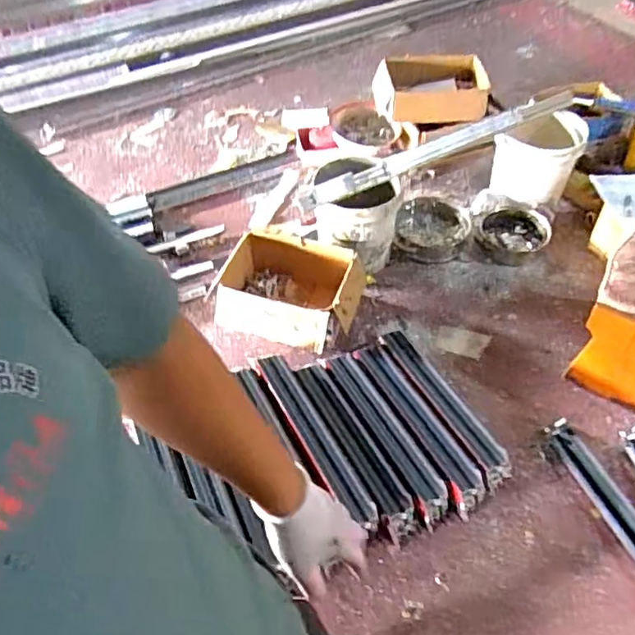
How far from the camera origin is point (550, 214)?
218.2cm

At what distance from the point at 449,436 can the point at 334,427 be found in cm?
30.1

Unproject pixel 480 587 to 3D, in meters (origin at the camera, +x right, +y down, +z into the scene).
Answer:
(0.370, 0.616, 1.393)

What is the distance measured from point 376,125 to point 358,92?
0.41 meters

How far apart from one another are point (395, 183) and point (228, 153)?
112.3 centimetres

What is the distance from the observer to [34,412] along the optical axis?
7.01 inches

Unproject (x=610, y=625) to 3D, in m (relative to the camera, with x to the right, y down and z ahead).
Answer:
(0.635, 0.667, 1.342)

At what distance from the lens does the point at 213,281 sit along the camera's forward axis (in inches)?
81.14

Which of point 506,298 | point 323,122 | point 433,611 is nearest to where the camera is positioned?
point 433,611

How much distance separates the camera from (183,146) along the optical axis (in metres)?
2.79

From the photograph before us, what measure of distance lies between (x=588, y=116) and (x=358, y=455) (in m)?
1.66

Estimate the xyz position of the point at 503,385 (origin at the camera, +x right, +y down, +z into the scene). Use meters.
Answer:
(0.541, 0.195, 1.757)

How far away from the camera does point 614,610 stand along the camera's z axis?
1358 mm

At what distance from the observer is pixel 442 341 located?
1.85 metres

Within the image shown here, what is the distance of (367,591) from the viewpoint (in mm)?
1396

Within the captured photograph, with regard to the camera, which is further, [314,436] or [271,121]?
[271,121]

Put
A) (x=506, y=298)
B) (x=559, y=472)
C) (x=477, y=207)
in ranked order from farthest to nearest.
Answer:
(x=477, y=207), (x=506, y=298), (x=559, y=472)

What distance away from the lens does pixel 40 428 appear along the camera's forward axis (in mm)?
178

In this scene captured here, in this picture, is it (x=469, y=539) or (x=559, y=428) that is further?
(x=559, y=428)

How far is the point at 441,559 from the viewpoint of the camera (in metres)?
1.44

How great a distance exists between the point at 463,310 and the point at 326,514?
1.42m

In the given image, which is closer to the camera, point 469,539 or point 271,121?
point 469,539

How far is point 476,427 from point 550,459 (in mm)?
220
